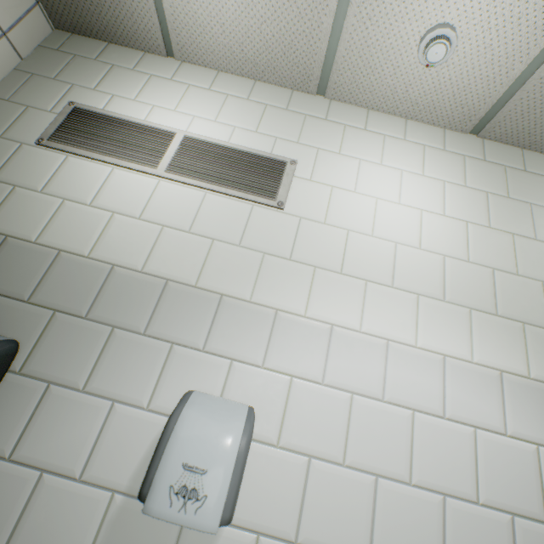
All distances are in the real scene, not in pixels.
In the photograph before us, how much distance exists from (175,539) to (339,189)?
5.23 ft

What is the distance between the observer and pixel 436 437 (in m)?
1.05

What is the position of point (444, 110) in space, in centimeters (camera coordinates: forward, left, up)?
(164, -104, 98)

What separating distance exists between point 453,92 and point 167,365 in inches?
81.1

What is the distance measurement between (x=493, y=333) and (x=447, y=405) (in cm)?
41

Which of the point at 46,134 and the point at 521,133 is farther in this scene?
the point at 521,133

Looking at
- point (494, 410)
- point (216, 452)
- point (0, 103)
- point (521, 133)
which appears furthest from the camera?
point (521, 133)

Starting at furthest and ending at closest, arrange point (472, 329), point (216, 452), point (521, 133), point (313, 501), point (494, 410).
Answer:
1. point (521, 133)
2. point (472, 329)
3. point (494, 410)
4. point (313, 501)
5. point (216, 452)

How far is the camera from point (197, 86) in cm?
170

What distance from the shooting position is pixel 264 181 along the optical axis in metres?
1.44

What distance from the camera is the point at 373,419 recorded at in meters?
1.06

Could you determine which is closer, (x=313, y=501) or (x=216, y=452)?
(x=216, y=452)

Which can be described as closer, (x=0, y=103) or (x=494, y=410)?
(x=494, y=410)

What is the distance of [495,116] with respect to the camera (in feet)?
5.27

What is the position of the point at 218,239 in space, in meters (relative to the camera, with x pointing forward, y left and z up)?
(1.30, 0.25, 0.16)

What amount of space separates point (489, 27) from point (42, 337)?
7.83 ft

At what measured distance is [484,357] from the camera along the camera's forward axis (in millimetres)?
1188

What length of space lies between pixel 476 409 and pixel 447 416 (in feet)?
0.43

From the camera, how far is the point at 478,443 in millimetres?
1056

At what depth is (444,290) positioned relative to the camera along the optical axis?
130cm

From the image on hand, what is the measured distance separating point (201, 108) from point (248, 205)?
2.45ft

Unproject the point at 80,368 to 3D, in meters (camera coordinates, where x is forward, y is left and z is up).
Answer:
(1.04, 0.73, -0.37)

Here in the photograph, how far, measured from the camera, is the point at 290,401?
1056 mm
